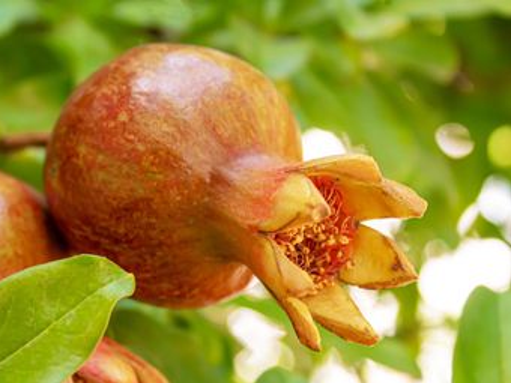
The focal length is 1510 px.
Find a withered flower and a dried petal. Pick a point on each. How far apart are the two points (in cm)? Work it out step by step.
Withered flower: at (332, 244), depth: about 35.8 cm
Dried petal: at (365, 186), depth: about 35.1 cm
Difference in the image plane: about 1.5 cm
Depth difference = 35.8 - 35.1 = 0.7 cm
Straight-line distance = sqrt(difference in the image plane^2 + depth difference^2) = sqrt(1.5^2 + 0.7^2) = 1.7 cm
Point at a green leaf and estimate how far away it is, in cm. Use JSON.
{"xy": [17, 343], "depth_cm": 32.7}
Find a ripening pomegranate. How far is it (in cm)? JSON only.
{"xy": [220, 191], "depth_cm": 35.3}
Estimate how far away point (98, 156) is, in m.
0.36
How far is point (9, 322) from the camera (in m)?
0.33
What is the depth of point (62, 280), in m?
0.33
